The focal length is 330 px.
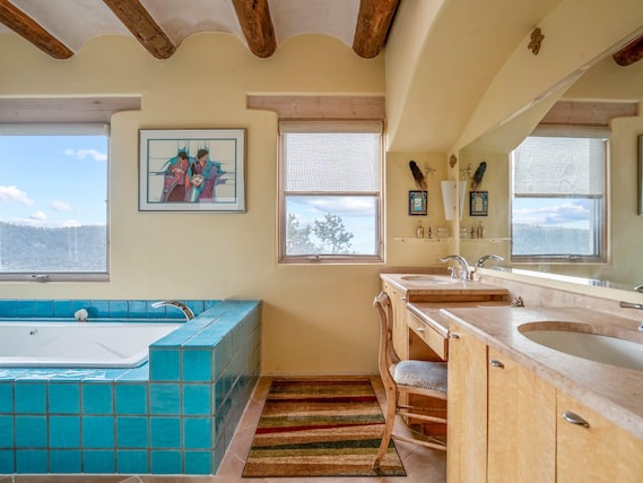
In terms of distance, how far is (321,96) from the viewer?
2764mm

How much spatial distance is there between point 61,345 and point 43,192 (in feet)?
4.39

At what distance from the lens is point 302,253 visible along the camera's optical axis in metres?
2.85

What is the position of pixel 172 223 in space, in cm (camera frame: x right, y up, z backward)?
(-124, 15, -278)

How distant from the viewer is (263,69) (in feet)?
9.07

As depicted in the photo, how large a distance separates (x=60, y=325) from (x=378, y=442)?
251cm

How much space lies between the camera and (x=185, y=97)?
2783 mm

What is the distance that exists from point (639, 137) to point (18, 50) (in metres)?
4.19

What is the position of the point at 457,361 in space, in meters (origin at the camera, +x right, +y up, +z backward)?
(0.51, -0.45, -1.23)

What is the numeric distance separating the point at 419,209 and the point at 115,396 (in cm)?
234

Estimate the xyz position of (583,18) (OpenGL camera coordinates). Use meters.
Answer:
(1.11, 0.94, -1.37)

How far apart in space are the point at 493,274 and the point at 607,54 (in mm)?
1206

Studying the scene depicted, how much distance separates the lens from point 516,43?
70.2 inches

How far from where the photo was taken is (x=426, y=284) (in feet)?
7.04

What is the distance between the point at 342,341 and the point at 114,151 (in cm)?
247

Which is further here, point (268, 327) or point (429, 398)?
point (268, 327)

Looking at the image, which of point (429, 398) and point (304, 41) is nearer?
point (429, 398)

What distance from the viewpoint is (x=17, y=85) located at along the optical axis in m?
2.80

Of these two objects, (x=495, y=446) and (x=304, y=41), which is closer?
(x=495, y=446)

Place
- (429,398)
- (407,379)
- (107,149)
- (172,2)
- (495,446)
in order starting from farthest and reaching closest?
1. (107,149)
2. (172,2)
3. (429,398)
4. (407,379)
5. (495,446)

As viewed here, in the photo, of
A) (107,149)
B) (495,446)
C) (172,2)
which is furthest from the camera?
(107,149)

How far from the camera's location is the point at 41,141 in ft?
9.61

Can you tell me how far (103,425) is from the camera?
5.24 ft
